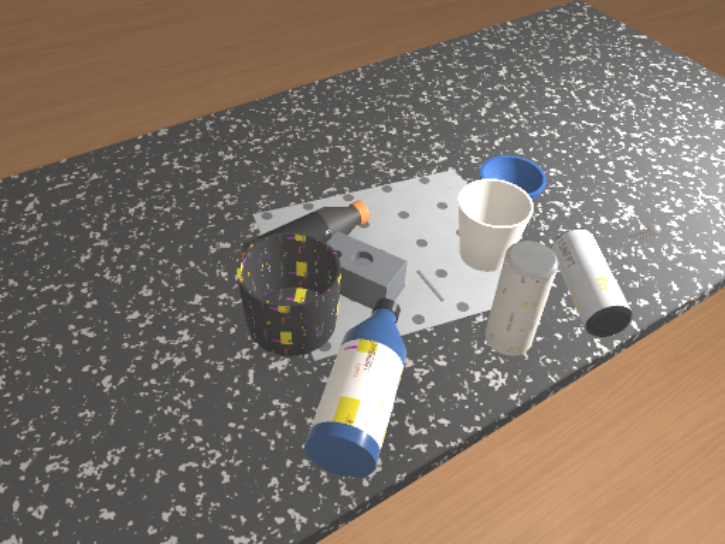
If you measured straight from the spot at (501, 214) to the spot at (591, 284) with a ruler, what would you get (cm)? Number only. 14.9
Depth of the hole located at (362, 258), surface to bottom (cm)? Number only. 1.1
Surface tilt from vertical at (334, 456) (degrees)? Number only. 0
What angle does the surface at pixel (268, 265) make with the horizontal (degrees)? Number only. 88
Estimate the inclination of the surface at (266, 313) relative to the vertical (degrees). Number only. 1
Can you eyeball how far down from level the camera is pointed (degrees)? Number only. 46
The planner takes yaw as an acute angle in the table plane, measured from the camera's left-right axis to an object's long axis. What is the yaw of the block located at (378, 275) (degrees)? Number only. 30
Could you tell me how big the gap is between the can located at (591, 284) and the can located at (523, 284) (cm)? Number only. 5.8
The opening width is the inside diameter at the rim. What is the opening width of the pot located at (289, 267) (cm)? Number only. 10.3
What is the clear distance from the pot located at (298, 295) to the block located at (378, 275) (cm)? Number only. 1.0
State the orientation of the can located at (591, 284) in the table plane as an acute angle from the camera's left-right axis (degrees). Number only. 83
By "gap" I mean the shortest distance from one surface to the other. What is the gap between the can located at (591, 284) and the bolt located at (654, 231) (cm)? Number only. 6.2
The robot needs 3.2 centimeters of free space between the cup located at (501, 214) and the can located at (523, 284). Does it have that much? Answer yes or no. Yes.
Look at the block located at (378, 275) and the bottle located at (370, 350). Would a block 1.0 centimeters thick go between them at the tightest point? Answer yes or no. Yes.
